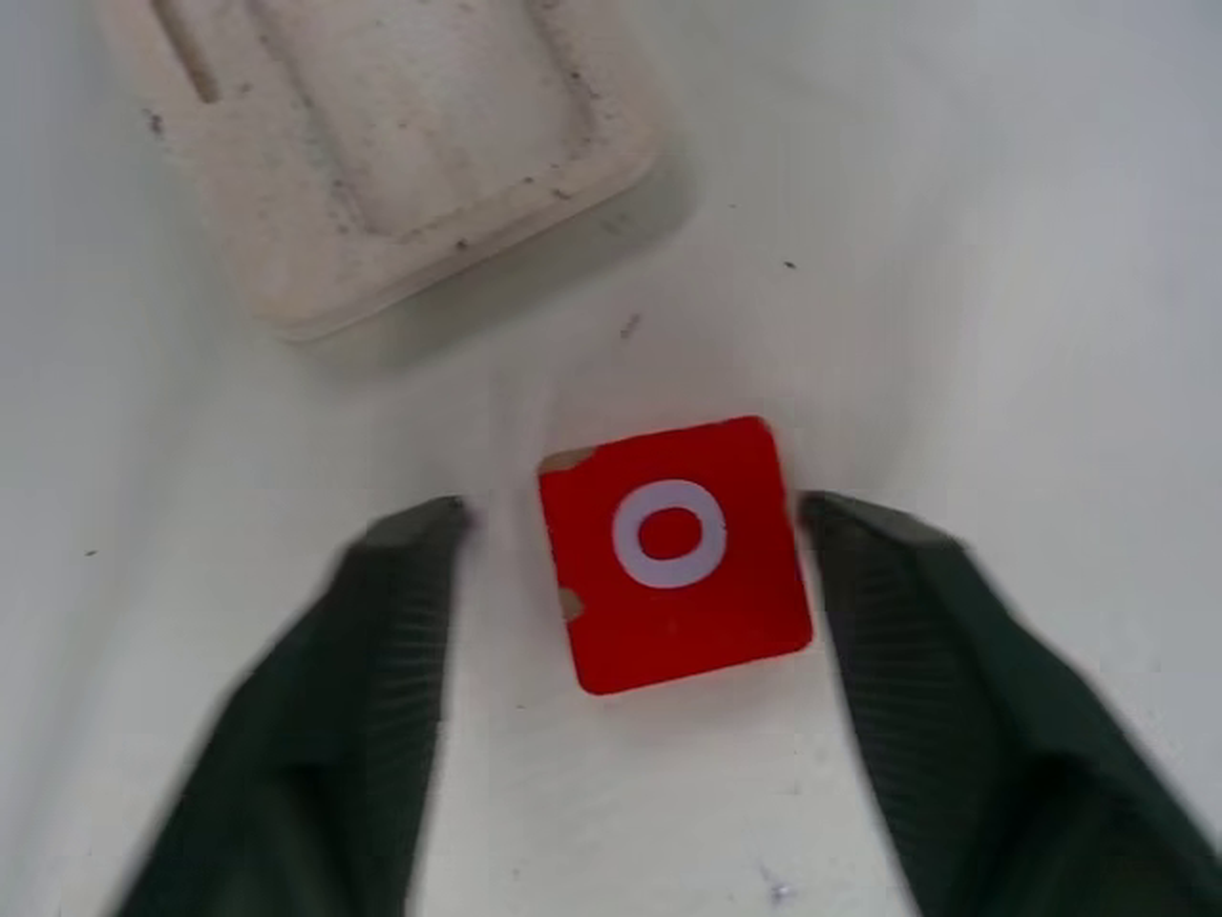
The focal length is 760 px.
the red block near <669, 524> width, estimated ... 3.2 centimeters
